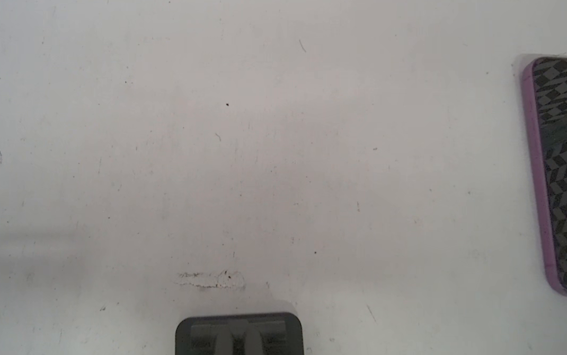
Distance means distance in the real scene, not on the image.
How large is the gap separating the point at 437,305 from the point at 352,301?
50mm

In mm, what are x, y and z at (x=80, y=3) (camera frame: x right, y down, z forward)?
(-150, -120, 253)

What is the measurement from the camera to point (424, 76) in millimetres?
269

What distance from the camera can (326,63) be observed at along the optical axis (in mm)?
262

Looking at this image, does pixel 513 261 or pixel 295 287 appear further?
pixel 513 261

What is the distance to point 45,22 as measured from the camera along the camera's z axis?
0.244 m

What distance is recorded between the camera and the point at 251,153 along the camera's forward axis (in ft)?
0.768

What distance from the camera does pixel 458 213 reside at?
240 millimetres

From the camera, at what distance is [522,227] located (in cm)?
24.3

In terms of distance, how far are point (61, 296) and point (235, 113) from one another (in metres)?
0.151

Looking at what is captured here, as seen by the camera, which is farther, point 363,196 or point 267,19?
point 267,19

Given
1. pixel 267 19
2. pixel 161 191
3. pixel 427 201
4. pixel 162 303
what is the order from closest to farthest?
pixel 162 303, pixel 161 191, pixel 427 201, pixel 267 19

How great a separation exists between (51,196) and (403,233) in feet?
0.724

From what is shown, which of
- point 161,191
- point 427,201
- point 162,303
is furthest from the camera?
point 427,201

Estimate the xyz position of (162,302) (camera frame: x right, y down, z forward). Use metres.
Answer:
(-0.071, 0.069, 0.198)

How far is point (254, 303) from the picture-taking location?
20.5 centimetres

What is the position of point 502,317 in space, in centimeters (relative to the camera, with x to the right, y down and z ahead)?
(12.6, 7.6, 22.4)

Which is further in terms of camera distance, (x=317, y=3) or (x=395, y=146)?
(x=317, y=3)

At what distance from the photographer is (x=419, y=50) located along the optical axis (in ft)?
0.903

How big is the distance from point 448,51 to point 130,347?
281 mm

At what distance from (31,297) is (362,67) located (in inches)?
10.06

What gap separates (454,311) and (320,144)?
121mm

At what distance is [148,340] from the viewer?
7.51 inches
